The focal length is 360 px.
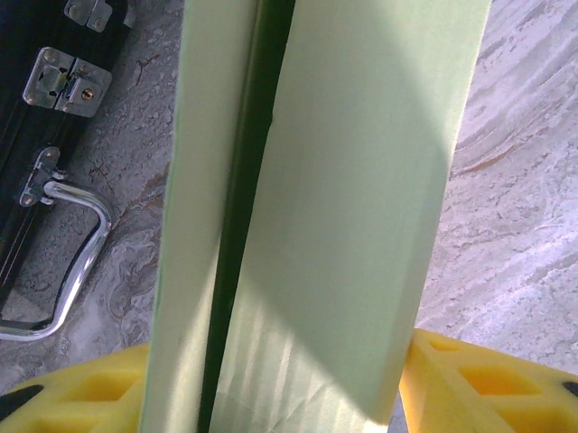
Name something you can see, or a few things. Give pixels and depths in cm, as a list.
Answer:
- box [343,198]: 6.8 cm

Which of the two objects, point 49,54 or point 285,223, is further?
point 49,54

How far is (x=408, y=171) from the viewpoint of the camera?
0.068 m

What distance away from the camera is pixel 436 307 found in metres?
0.173

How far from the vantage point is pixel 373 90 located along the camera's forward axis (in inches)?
2.60

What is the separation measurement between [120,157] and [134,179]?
15 millimetres

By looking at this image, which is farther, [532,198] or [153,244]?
[153,244]

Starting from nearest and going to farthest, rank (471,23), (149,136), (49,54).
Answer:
(471,23), (49,54), (149,136)

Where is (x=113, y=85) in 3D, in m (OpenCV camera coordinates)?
(-0.102, -0.075, 0.199)

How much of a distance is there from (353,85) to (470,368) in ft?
0.195

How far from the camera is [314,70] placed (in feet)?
0.217

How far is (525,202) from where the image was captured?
16.0 centimetres

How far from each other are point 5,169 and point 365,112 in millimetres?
179

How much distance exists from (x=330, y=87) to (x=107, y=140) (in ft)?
0.588

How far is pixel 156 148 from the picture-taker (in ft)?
0.645

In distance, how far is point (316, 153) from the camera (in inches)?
2.66

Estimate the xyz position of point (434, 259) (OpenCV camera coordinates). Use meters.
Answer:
(0.068, 0.021, 0.171)

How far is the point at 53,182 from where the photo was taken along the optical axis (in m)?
0.178
